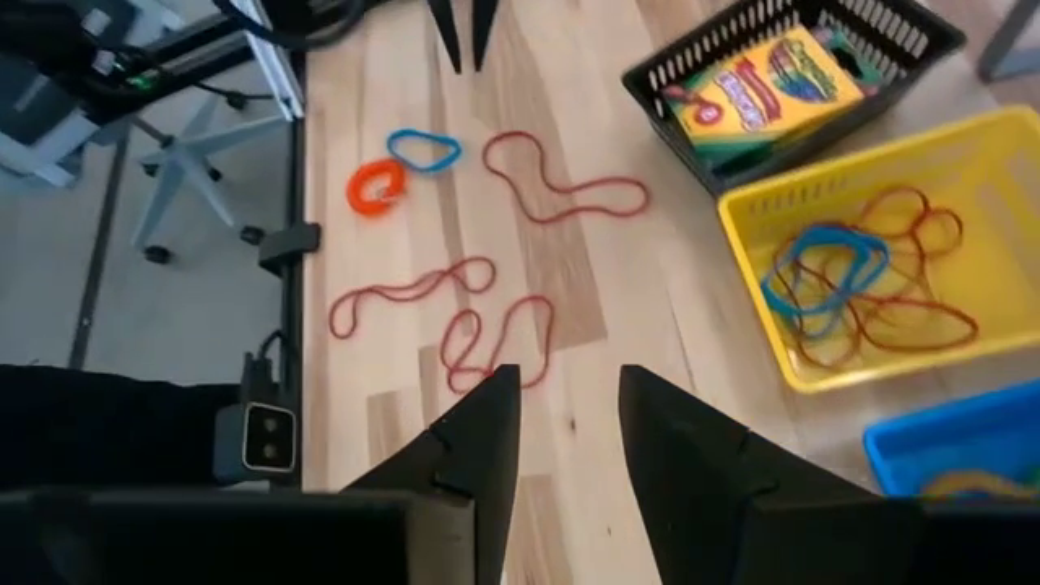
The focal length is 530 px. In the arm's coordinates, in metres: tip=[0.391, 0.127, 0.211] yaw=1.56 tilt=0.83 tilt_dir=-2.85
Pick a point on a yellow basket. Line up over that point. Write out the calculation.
Yellow basket: at (969, 161)
Going straight down, the gripper lands at: (660, 477)
Offset right in the image ~ 0.182 m
Offset up in the image ~ 0.154 m
Image right, in the arm's axes = (cos(yaw), sin(yaw)) = (cos(1.56), sin(1.56)) = (0.011, 1.000)
Image up, in the arm's axes = (-sin(yaw), cos(yaw)) = (-1.000, 0.011)
Move = offset right * image right + offset up * image up = 0.182 * (0.011, 1.000) + 0.154 * (-1.000, 0.011) = (-0.152, 0.184) m
New position = tip + move = (0.391, 0.127) + (-0.152, 0.184) = (0.239, 0.311) m
Distance to move = sqrt((-0.152)**2 + 0.184**2) = 0.239 m
Lined up before moving (within 0.02 m)? 0.239 >= 0.02, so no
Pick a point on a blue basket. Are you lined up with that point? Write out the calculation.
Blue basket: at (977, 433)
Going straight down, the gripper lands at: (660, 477)
Offset right in the image ~ 0.155 m
Offset up in the image ~ 0.016 m
Image right, in the arm's axes = (cos(yaw), sin(yaw)) = (cos(1.56), sin(1.56)) = (0.011, 1.000)
Image up, in the arm's axes = (-sin(yaw), cos(yaw)) = (-1.000, 0.011)
Move = offset right * image right + offset up * image up = 0.155 * (0.011, 1.000) + 0.016 * (-1.000, 0.011) = (-0.014, 0.155) m
New position = tip + move = (0.391, 0.127) + (-0.014, 0.155) = (0.377, 0.282) m
Distance to move = sqrt((-0.014)**2 + 0.155**2) = 0.156 m
Lined up (within 0.02 m)? 0.156 >= 0.02, so no
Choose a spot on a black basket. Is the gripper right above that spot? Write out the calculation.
Black basket: at (897, 33)
Going straight down, the gripper lands at: (660, 477)
Offset right in the image ~ 0.165 m
Offset up in the image ~ 0.239 m
Image right, in the arm's axes = (cos(yaw), sin(yaw)) = (cos(1.56), sin(1.56)) = (0.011, 1.000)
Image up, in the arm's axes = (-sin(yaw), cos(yaw)) = (-1.000, 0.011)
Move = offset right * image right + offset up * image up = 0.165 * (0.011, 1.000) + 0.239 * (-1.000, 0.011) = (-0.237, 0.168) m
New position = tip + move = (0.391, 0.127) + (-0.237, 0.168) = (0.154, 0.295) m
Distance to move = sqrt((-0.237)**2 + 0.168**2) = 0.291 m
Lined up (within 0.02 m)? 0.291 >= 0.02, so no
